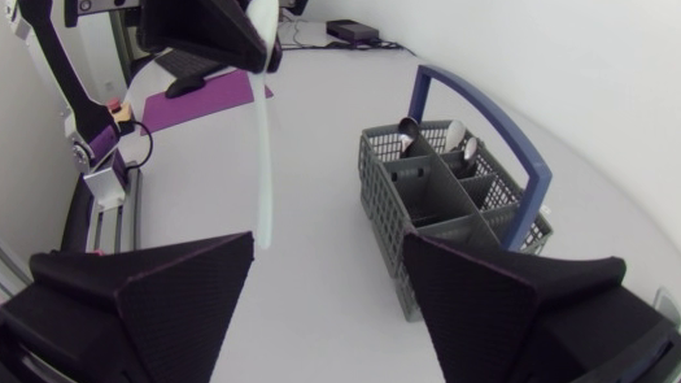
1. Along the optical axis, what's the offset from the basket seen at <448, 197> to the point at <348, 208>?
119 mm
2. Compute the depth of the point at <411, 3> in camera coordinates.
862 mm
3. Give the depth of the point at <352, 133> relative to the camera.
578 mm
